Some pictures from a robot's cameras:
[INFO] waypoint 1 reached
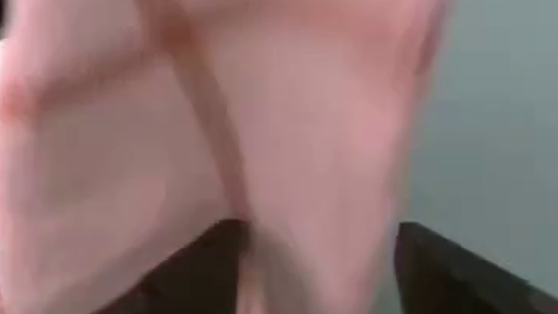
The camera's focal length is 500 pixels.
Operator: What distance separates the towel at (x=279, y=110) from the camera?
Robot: 4.2 inches from the camera.
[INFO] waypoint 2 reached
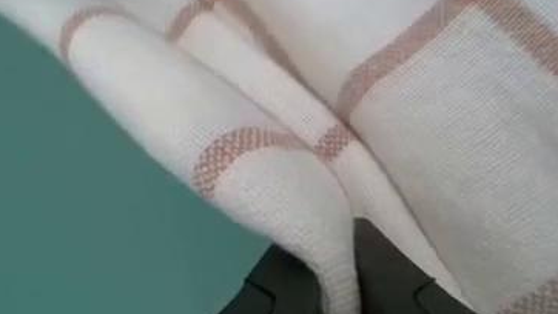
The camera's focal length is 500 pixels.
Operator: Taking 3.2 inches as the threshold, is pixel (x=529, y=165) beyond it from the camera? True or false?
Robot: true
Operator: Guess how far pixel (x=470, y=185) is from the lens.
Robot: It's roughly 4.6 inches from the lens.
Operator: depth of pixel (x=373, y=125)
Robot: 4.9 inches, roughly.
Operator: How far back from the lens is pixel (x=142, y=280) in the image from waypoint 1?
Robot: The camera is 2.9 inches from pixel (x=142, y=280) in the image from waypoint 1.
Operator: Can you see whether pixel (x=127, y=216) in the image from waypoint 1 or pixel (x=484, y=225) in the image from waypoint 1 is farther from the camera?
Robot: Pixel (x=484, y=225) in the image from waypoint 1 is farther.
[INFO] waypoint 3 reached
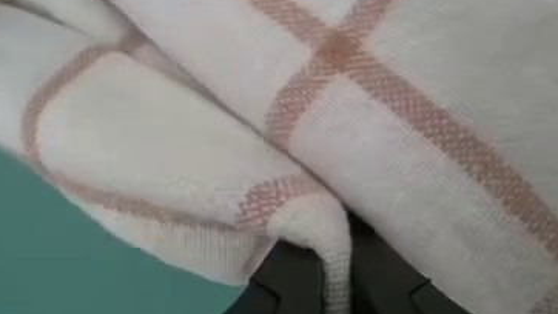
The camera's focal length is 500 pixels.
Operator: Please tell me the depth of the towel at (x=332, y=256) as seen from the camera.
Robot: Close to 3.4 inches.
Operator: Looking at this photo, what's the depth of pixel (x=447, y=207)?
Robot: Depth: 4.1 inches.
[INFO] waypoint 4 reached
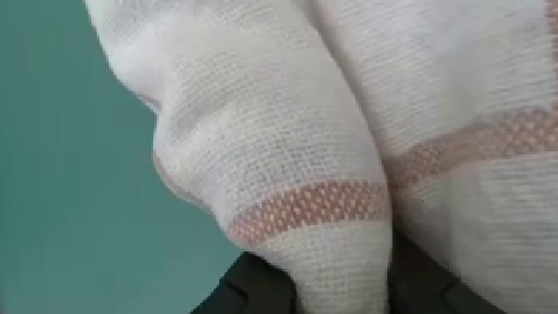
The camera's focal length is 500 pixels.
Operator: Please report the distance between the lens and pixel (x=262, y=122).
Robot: About 3.4 inches.
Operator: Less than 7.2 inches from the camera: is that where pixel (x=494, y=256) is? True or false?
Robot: true
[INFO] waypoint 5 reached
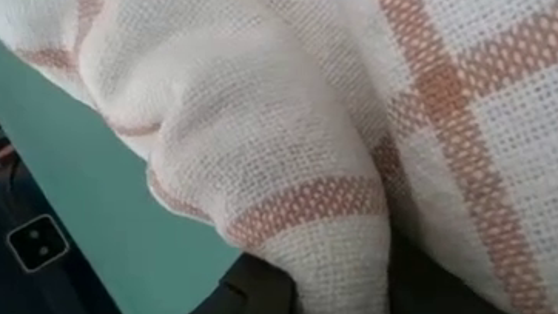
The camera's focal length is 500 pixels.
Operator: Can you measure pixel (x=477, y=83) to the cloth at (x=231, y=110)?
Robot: Around 1.6 inches, point to point.
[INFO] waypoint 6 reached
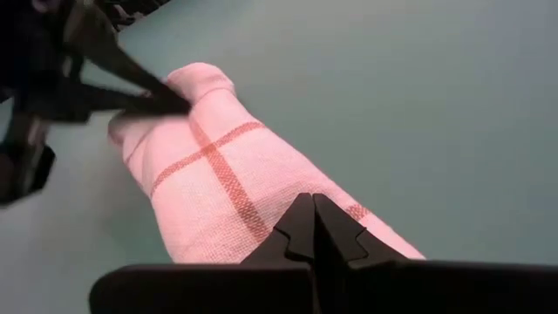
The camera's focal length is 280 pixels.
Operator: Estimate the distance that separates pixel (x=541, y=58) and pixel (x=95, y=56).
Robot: Close to 10.1 inches.
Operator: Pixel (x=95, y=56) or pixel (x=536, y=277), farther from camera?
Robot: Pixel (x=95, y=56) is further.
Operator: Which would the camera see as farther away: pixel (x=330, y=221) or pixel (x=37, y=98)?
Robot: That would be pixel (x=37, y=98).
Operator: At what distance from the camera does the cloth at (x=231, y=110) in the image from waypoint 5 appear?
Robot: The cloth at (x=231, y=110) in the image from waypoint 5 sits about 3.6 inches away.
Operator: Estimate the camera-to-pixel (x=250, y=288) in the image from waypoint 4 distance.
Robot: That's 2.8 inches.
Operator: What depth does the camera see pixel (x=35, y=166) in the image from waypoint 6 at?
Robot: 7.0 inches.
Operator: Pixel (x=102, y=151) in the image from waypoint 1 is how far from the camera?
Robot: Approximately 4.2 inches.
